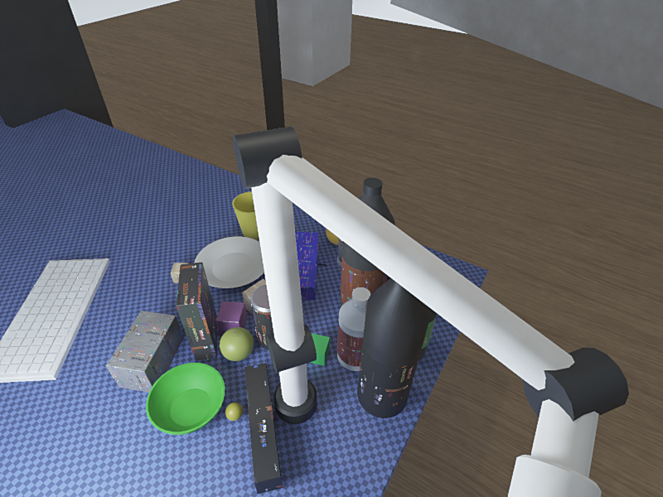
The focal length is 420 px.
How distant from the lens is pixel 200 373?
0.734 metres

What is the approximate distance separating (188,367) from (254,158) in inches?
18.59

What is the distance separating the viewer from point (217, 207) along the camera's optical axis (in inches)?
44.42

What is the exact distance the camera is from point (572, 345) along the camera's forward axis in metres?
1.550

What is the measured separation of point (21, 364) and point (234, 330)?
385 millimetres

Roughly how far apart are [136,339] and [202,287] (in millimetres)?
150

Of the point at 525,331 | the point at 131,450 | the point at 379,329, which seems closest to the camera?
the point at 525,331

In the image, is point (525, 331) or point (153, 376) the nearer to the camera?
point (525, 331)

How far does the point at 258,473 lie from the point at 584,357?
17.94 inches

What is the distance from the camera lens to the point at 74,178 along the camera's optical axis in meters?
1.222

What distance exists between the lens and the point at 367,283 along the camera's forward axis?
761 millimetres

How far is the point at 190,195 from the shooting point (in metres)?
1.166

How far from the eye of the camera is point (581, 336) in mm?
1581

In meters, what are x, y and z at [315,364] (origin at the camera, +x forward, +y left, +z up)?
(0.777, 0.030, -0.214)

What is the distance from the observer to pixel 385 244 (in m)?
0.383

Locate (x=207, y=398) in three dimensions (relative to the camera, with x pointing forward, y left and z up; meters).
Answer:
(0.720, 0.212, -0.257)

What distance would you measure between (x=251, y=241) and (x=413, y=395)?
0.505 metres

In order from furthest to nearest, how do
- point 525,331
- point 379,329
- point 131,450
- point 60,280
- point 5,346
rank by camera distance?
point 60,280 → point 5,346 → point 131,450 → point 379,329 → point 525,331

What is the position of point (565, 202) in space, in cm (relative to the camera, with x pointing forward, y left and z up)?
(222.3, -124.0, 24.4)

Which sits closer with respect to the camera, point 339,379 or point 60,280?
point 339,379

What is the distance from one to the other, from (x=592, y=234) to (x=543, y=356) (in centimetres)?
200.5

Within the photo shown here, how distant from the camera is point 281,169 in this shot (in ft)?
1.336
